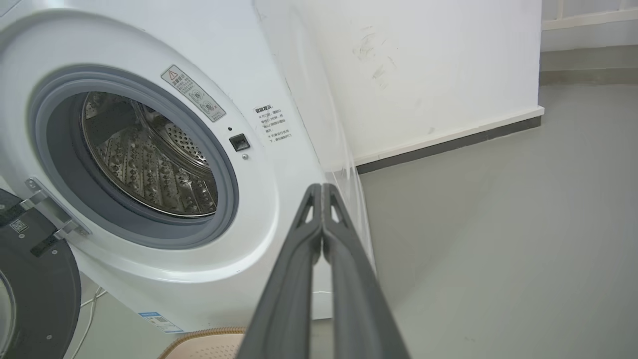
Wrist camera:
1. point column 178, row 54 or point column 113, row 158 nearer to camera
point column 178, row 54
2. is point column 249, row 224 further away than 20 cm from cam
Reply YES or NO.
YES
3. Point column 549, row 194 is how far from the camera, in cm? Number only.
63.6
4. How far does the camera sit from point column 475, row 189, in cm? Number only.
75.1
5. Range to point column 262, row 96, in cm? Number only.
28.8
